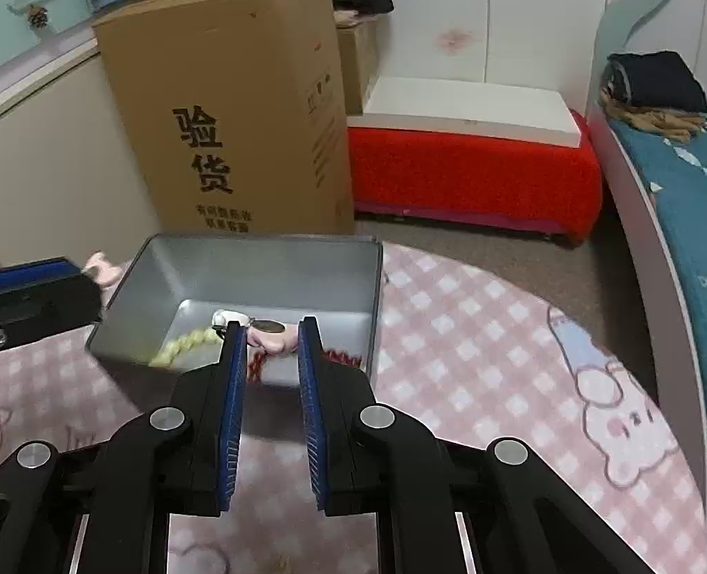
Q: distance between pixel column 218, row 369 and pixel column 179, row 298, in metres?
Around 0.216m.
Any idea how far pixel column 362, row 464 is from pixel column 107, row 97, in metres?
1.027m
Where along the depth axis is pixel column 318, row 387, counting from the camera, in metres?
The depth is 0.094m.
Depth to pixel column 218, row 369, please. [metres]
About 0.096m.
